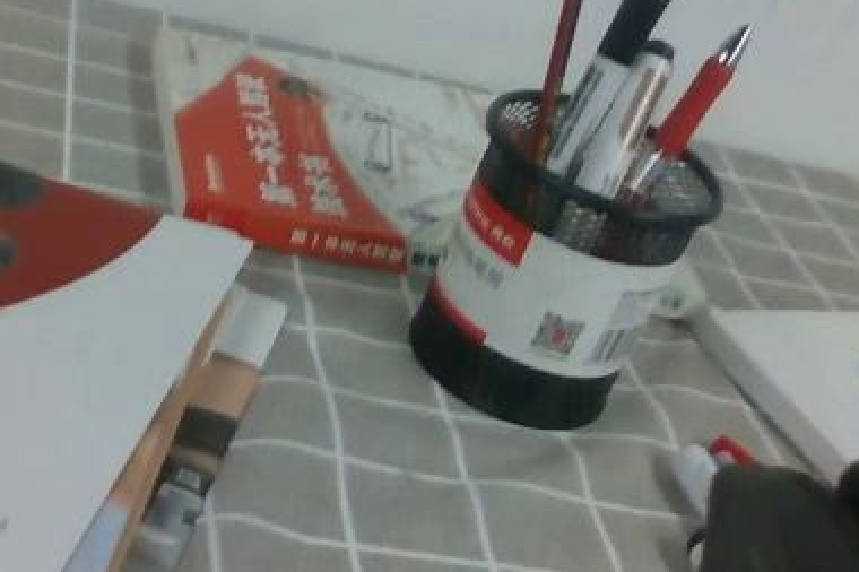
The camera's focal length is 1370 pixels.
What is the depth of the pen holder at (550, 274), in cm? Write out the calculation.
Physical size ≈ 7.7 cm
Edge pixels: (452, 230), (652, 307)
Apparent size = √((652 − 452)² + (307 − 230)²) = 214 px
Depth = focal length × physical size / apparent size = 1370 × 7.7 / 214 = 49.3 cm
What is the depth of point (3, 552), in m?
0.360
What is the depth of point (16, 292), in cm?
46.5
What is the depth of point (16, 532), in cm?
36.8
